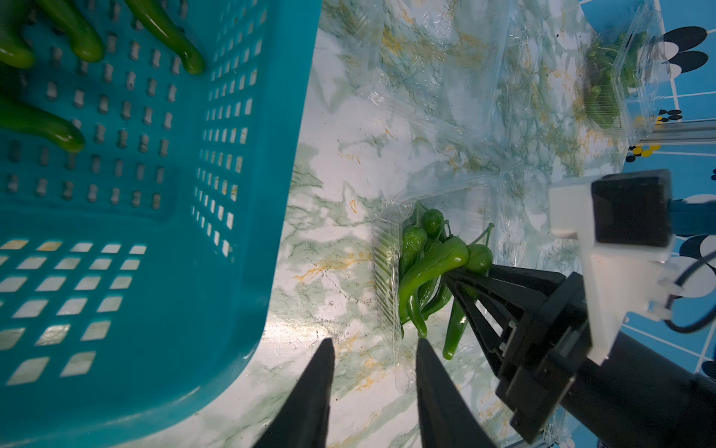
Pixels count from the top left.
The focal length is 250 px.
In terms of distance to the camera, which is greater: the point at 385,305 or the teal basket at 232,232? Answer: the point at 385,305
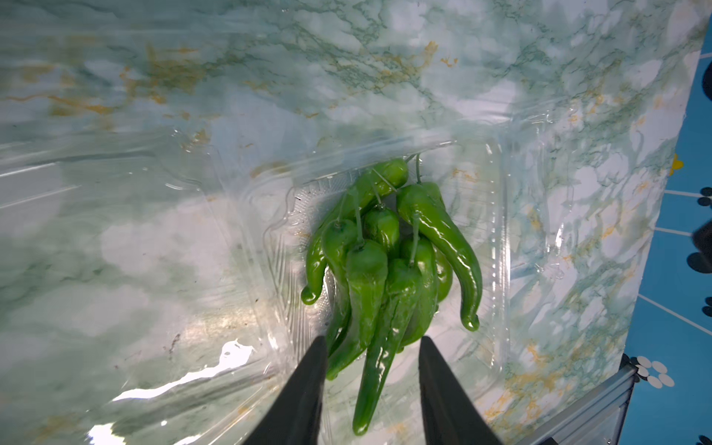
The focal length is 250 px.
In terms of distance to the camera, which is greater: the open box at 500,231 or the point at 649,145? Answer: the point at 649,145
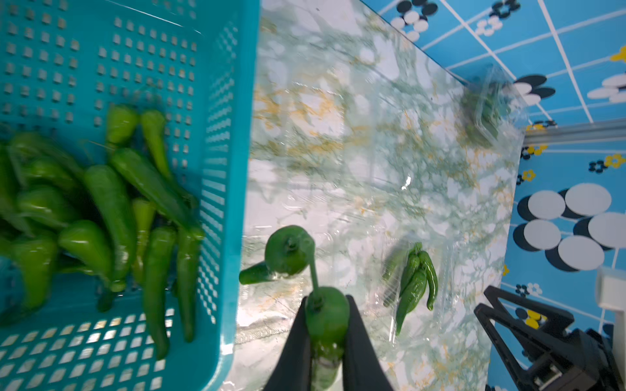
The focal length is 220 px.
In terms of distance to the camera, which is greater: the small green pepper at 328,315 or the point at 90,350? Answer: the point at 90,350
